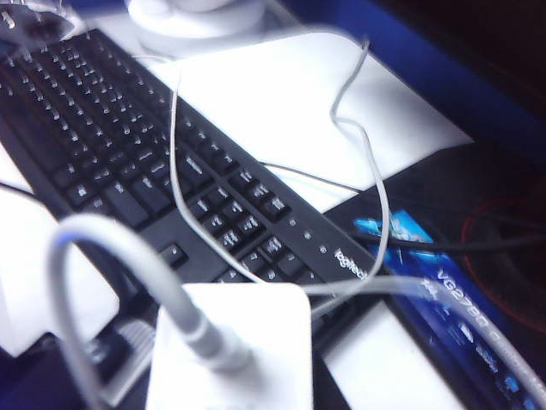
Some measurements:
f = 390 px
[request] Please report the distance between the lens and the keyboard at column 127, row 154. (Unit: m)
[reply] About 0.341 m.
[request] What's the camera depth reading for the surface at column 372, row 52? (Unit: m)
[reply] About 0.502 m.
[request] What's the distance between the surface at column 292, row 247 and the surface at column 494, row 325? (Unit: m)
[reply] About 0.146 m.
[request] From this vantage point, how far off is the surface at column 494, row 325? (Unit: m)
[reply] About 0.265 m.
[request] Which of the two, the surface at column 115, row 114 or the surface at column 513, row 210, is further from the camera?
[reply] The surface at column 115, row 114.
[request] Which of the surface at column 21, row 66 and the surface at column 292, row 247 is at the greater distance from the camera?
[reply] The surface at column 21, row 66.
